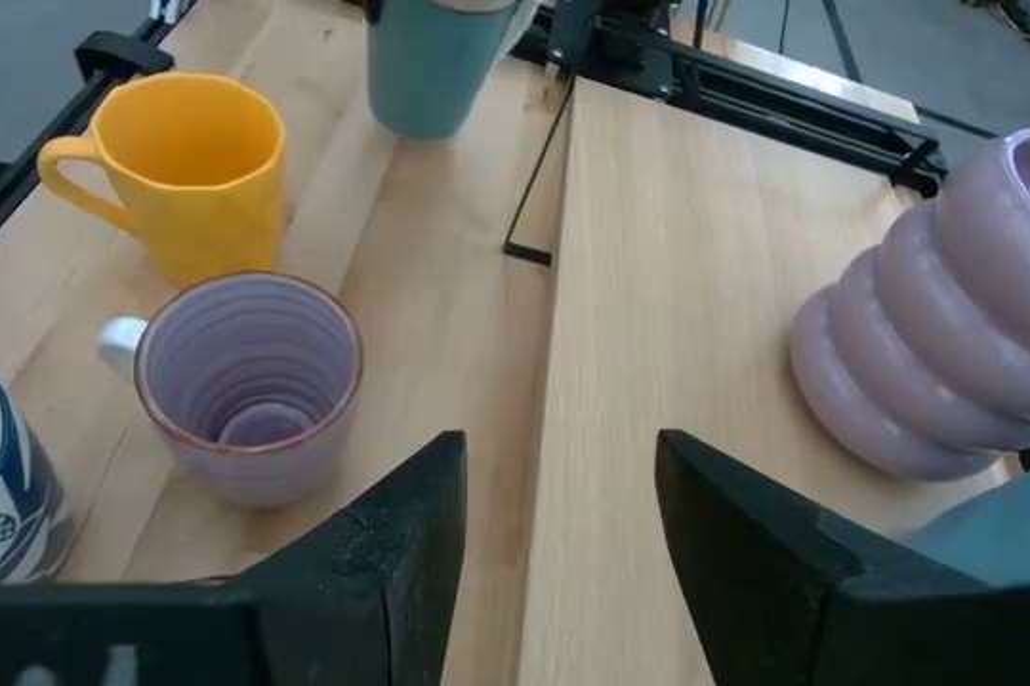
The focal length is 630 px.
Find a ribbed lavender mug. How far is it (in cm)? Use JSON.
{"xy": [241, 363], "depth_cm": 29.8}
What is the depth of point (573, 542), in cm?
19.1
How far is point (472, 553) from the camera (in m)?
0.329
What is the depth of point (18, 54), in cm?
148.9
